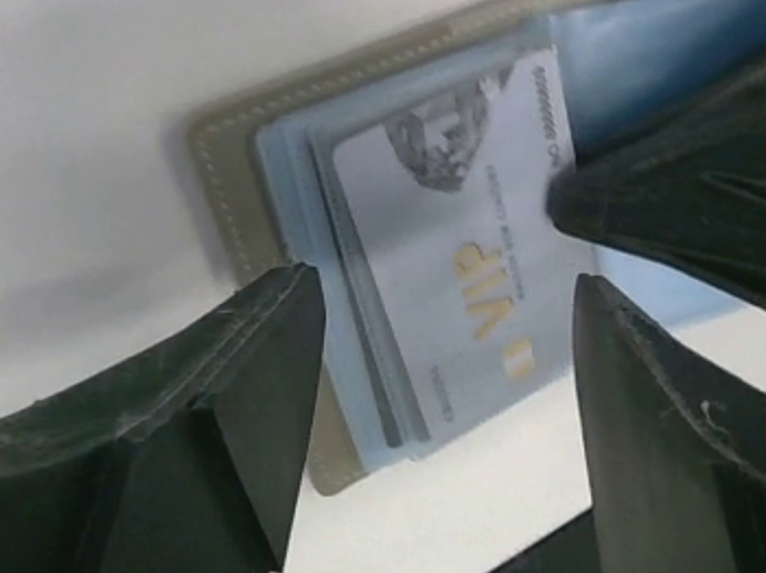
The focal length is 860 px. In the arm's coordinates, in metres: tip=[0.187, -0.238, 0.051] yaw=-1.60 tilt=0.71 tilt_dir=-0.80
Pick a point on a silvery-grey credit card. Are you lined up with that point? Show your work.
Silvery-grey credit card: pixel (445, 182)
Spot straight below the gripper: (367, 214)
Offset right in the image ≈ 0.018 m
Offset up in the image ≈ 0.004 m
Image right, in the arm's axes = (cos(yaw), sin(yaw)) = (cos(-1.60), sin(-1.60)) = (-0.029, -1.000)
Image up, in the arm's axes = (-sin(yaw), cos(yaw)) = (1.000, -0.029)
Move = offset right * image right + offset up * image up = 0.018 * (-0.029, -1.000) + 0.004 * (1.000, -0.029) = (0.003, -0.018) m
Goal = tip + move = (0.187, -0.238) + (0.003, -0.018) = (0.190, -0.256) m
Length of the move = sqrt(0.003^2 + (-0.018)^2) = 0.018 m
Lined up (within 0.02 m)? 0.018 < 0.02, so yes
